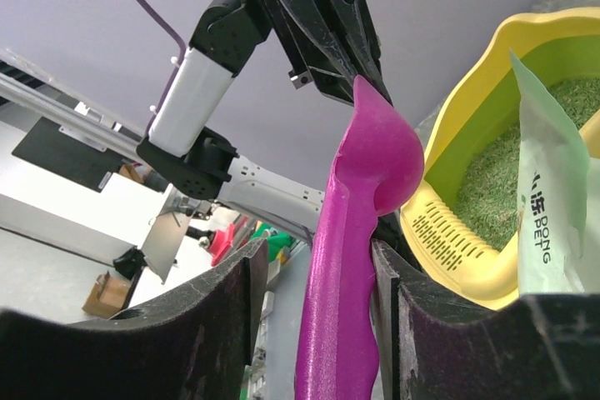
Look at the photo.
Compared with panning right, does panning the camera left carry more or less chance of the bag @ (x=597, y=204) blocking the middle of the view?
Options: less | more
less
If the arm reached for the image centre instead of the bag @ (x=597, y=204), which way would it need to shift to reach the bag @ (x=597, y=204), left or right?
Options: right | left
right
